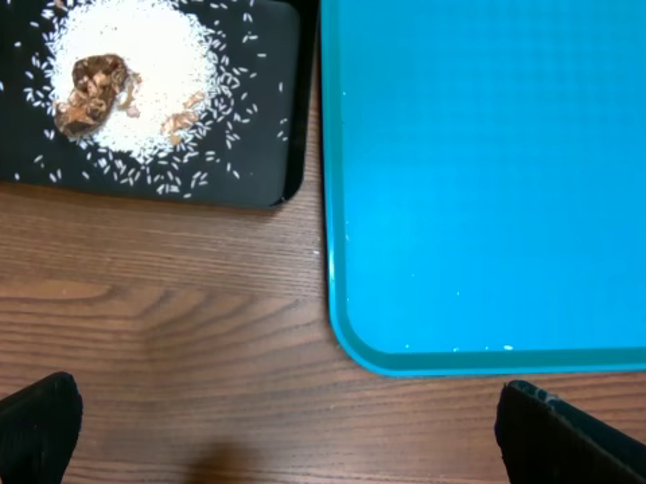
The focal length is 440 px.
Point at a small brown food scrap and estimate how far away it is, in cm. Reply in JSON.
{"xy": [98, 73], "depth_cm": 29.9}
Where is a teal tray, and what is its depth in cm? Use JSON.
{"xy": [521, 206], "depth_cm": 34.2}
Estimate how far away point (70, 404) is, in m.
0.092
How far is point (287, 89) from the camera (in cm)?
33.6
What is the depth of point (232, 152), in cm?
32.8
